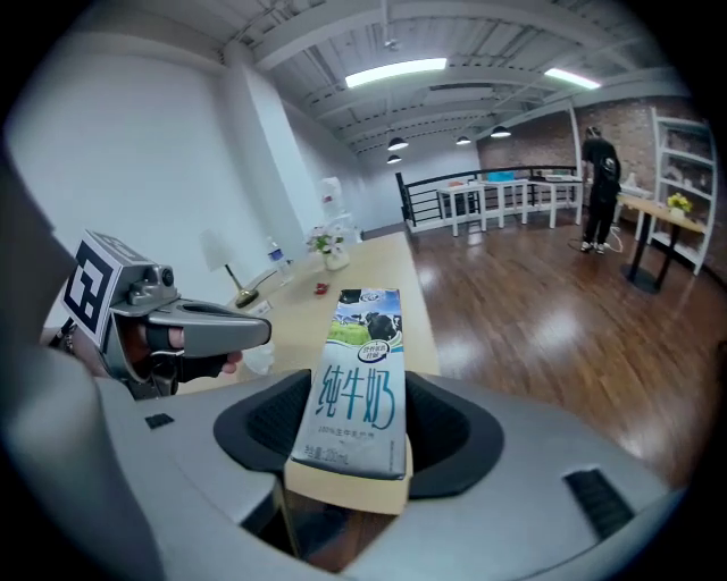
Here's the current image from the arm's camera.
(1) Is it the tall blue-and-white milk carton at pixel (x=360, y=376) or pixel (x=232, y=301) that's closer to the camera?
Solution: The tall blue-and-white milk carton at pixel (x=360, y=376)
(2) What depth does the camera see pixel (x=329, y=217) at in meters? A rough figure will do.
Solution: Approx. 1.9 meters
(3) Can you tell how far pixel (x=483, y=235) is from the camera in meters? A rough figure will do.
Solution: Approx. 2.2 meters
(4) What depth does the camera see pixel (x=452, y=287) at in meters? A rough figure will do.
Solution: Approx. 1.5 meters
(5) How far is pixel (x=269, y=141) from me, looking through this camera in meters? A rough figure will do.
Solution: Approx. 1.0 meters
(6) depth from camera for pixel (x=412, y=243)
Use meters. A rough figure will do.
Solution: Approx. 2.9 meters
